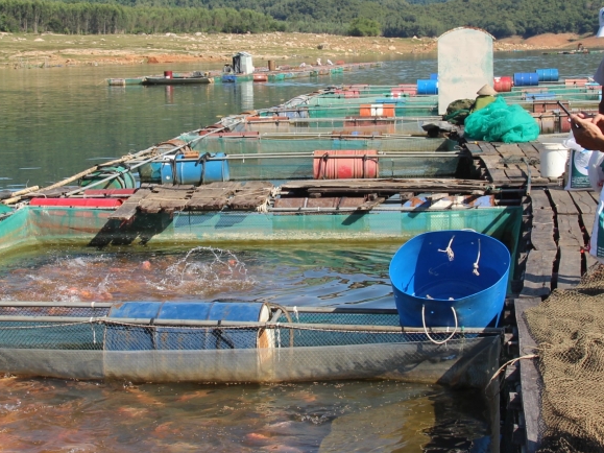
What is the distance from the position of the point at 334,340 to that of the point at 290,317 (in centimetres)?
45

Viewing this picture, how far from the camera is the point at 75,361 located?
769 centimetres

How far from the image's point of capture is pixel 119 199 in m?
13.9

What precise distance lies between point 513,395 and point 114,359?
367 cm

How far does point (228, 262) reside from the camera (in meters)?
12.1

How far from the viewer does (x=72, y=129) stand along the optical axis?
94.7 feet

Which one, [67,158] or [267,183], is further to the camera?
[67,158]

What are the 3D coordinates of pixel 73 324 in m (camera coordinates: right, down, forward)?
(-2.01, 0.85, 7.69)

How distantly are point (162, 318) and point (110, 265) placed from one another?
15.9 ft

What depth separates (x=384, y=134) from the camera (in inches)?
813

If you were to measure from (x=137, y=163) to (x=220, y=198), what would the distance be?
187 inches

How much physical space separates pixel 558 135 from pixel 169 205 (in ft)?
30.2

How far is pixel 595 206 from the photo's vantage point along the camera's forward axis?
1037cm

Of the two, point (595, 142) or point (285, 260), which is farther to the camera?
point (285, 260)

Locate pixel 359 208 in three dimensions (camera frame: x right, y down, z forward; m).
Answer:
(0.80, -0.26, 12.37)

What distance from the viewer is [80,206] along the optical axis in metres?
13.5

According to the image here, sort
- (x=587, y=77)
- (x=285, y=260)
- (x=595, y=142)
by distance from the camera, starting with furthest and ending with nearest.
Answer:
(x=587, y=77), (x=285, y=260), (x=595, y=142)

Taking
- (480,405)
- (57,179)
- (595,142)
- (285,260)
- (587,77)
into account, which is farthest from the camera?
(587,77)

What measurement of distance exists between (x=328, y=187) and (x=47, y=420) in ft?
24.0

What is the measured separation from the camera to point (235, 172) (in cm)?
1717

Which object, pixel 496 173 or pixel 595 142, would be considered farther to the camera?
pixel 496 173

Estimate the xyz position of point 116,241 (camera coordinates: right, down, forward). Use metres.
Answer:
(-2.76, 0.22, 12.98)

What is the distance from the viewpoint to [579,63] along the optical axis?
7141 centimetres
